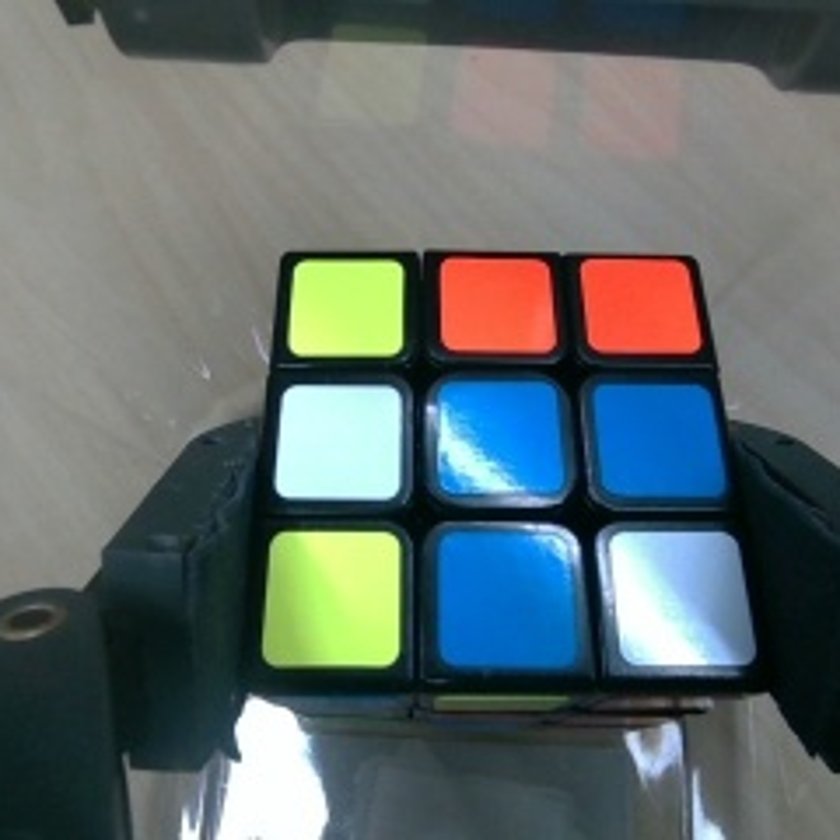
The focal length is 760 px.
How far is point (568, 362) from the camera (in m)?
0.10
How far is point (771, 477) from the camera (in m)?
0.08
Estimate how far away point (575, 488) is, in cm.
8.9
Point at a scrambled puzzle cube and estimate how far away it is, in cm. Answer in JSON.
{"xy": [502, 463], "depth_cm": 9.0}
